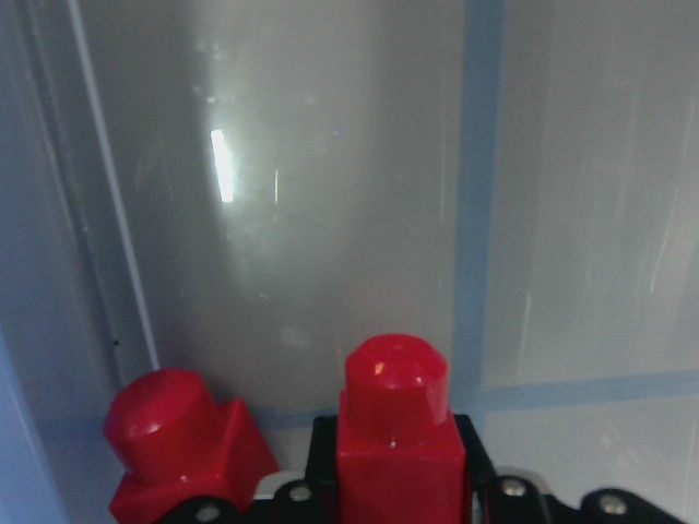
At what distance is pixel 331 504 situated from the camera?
4.51 inches

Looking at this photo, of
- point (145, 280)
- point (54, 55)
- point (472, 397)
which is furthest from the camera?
point (472, 397)

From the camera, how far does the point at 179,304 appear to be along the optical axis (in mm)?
148

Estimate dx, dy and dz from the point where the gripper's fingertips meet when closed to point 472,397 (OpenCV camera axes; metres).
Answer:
(0.028, -0.013, 0.009)

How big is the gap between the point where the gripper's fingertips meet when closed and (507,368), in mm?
45

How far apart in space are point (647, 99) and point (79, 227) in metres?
0.16

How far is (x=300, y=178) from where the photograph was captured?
13.7 centimetres

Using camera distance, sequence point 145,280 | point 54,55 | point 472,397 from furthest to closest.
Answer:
1. point 472,397
2. point 145,280
3. point 54,55

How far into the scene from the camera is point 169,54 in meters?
0.12

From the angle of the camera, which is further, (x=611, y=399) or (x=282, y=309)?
(x=611, y=399)

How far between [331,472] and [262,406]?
0.156 ft

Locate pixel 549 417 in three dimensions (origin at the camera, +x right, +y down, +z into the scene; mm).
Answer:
(68, 53, 175)

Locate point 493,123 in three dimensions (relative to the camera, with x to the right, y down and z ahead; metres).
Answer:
(0.038, -0.038, 0.136)

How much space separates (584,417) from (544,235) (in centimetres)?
7.2

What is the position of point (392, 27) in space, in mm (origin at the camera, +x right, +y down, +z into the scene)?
(10, -59, 126)

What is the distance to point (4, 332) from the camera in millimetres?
109

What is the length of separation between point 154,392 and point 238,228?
0.05 metres

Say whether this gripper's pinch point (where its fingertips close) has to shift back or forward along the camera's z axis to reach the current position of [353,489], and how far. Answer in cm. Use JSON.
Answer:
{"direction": "back", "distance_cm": 4.0}

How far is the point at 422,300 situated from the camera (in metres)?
0.15

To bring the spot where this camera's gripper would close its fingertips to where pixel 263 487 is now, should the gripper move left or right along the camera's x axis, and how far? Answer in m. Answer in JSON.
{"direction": "left", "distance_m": 0.033}

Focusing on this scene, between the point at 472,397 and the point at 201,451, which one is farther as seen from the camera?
the point at 472,397

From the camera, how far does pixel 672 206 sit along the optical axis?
14.9 centimetres

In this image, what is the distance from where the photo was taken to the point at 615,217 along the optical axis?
14.9 centimetres

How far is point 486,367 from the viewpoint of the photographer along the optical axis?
16.5 cm

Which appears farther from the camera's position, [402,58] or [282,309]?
[282,309]

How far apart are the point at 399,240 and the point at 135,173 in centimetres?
7.4

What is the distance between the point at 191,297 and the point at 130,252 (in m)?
0.02
